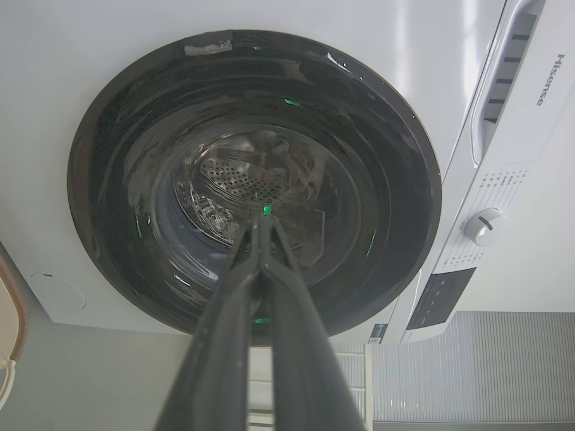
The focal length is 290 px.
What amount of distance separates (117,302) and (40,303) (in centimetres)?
20.1

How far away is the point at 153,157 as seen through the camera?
0.378 meters

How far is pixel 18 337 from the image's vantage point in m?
0.401

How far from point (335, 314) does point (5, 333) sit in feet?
1.660

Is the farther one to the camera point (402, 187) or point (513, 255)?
point (513, 255)

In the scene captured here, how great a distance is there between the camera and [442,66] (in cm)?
33.4

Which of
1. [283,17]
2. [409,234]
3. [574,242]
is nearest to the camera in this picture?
[283,17]

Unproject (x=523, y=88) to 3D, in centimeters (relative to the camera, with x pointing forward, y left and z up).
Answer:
(35.8, -28.4, 15.4)

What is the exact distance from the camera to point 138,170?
38.3cm

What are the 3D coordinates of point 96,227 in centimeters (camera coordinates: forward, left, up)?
(40.9, 27.9, -1.8)

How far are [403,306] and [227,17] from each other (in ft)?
1.850

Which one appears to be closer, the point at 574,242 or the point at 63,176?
the point at 63,176

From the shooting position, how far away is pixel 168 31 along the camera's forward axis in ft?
0.985

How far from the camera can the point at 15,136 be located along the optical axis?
1.219 ft

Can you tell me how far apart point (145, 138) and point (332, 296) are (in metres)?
0.365

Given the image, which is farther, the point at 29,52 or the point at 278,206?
the point at 278,206

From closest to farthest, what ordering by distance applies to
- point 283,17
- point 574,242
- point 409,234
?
1. point 283,17
2. point 409,234
3. point 574,242

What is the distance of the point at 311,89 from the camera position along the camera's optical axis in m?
0.314

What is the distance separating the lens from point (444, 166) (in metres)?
0.415

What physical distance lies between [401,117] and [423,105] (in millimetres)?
52

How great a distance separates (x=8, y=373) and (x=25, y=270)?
211 millimetres

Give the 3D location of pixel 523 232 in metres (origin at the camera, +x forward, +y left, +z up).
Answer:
(0.580, -0.450, -0.033)

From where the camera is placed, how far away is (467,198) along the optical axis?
0.454m
